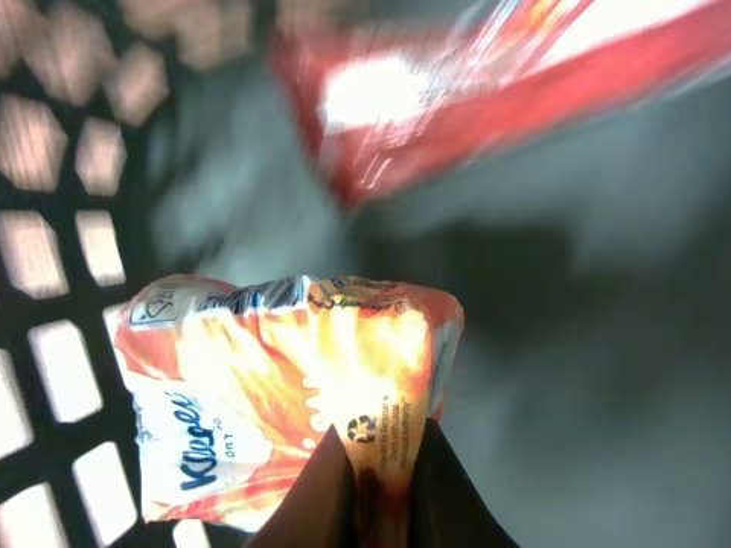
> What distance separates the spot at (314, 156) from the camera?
~0.151 m
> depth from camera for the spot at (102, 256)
~0.143 m
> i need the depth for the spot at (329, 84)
~0.126 m
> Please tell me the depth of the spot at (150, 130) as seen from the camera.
~0.155 m
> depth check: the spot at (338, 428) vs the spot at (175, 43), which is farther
the spot at (175, 43)
